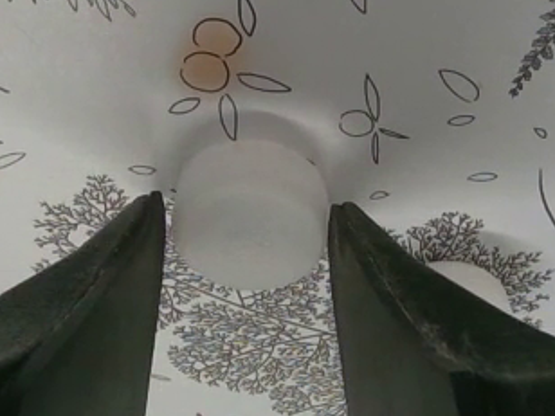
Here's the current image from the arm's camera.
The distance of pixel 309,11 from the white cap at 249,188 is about 3.6 centimeters.
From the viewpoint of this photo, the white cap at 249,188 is 13.8 centimeters away.
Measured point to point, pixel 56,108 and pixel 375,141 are 6.5 centimeters apart.
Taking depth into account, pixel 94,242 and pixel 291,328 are 7.9 centimeters apart.
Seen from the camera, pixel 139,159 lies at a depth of 14.9 centimeters.
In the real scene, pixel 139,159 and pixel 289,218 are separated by 3.4 centimeters, point to point.
